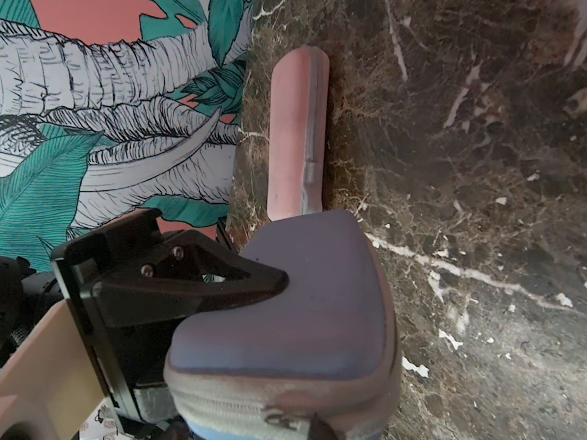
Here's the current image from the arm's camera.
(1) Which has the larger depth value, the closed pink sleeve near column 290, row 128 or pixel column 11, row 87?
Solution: That would be pixel column 11, row 87.
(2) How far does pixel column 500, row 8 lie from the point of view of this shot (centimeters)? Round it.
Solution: Around 24 cm.
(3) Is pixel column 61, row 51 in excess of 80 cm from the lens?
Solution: no
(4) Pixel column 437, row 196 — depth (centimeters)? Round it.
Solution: 28 cm.
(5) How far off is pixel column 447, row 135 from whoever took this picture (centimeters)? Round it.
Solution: Pixel column 447, row 135 sits about 27 cm away.
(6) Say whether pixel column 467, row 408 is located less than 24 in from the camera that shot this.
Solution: yes
